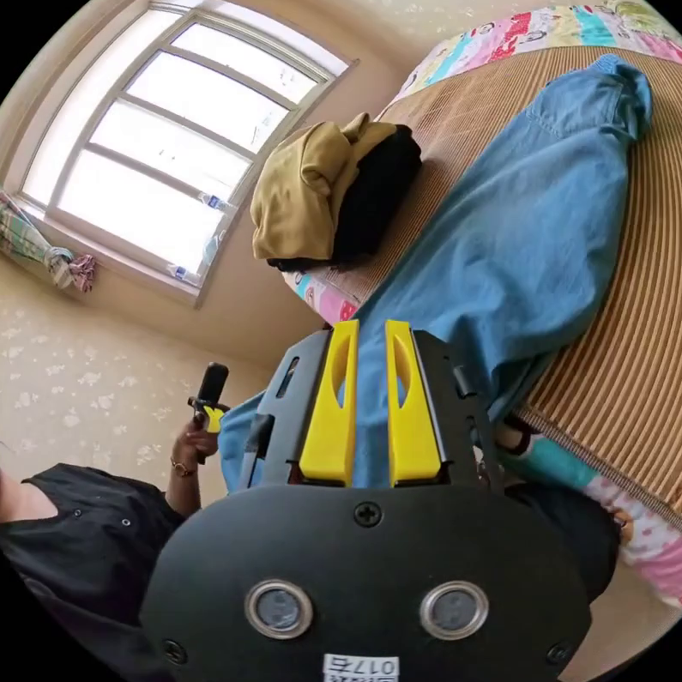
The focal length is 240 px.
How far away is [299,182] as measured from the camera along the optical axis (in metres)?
0.31

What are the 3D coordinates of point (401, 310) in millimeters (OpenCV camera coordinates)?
(76, -38, 297)

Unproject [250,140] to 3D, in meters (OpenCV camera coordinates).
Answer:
(-0.586, -1.188, 1.088)

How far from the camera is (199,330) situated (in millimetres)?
1332

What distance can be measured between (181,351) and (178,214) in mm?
800

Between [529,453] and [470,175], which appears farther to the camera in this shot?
[470,175]

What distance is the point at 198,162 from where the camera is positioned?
41.05 inches

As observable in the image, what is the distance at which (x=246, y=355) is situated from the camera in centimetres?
152.6

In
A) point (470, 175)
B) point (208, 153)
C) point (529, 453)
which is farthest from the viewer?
point (208, 153)

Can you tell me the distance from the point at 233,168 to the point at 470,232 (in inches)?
58.85

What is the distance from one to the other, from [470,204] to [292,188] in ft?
0.88

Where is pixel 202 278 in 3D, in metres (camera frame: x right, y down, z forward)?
(-0.820, -0.352, 1.255)

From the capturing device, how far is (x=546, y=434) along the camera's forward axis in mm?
135

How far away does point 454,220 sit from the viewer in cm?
26.6

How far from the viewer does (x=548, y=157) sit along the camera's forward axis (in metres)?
0.16

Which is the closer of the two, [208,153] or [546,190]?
[546,190]

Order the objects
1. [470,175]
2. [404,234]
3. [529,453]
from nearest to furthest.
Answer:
[529,453] → [470,175] → [404,234]

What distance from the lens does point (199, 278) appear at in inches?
49.86

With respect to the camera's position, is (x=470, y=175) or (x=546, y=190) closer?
(x=546, y=190)

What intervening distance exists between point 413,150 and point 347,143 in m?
0.17

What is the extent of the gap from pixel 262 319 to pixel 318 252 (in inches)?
46.65

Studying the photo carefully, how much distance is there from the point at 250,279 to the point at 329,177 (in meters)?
1.14

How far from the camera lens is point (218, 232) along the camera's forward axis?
3.946 ft
